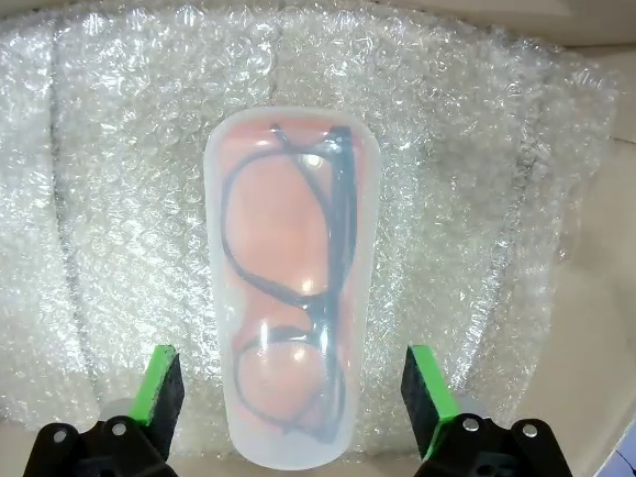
Input: So how far away from us is the spot at pixel column 213, row 55 in this picture?
A. 136 mm
B. 71 mm
Output: A
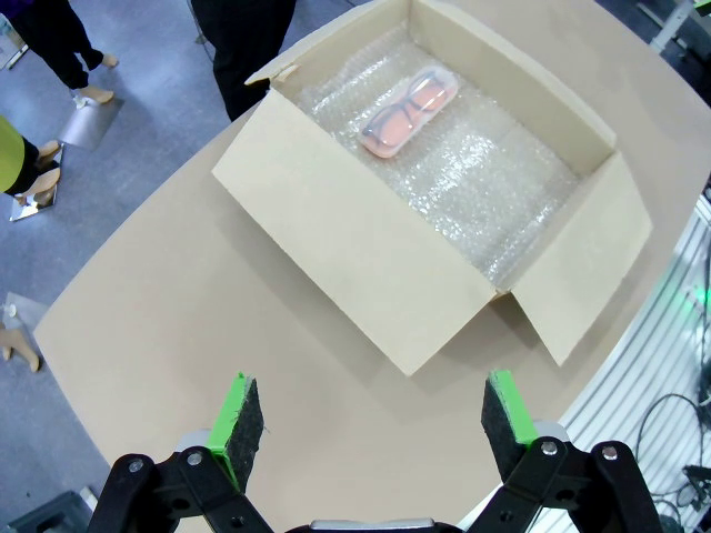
Input: So how far away from us is the box at pixel column 367, row 260 in this picture?
A. 4314 mm
B. 1967 mm
C. 409 mm
D. 897 mm
Output: C
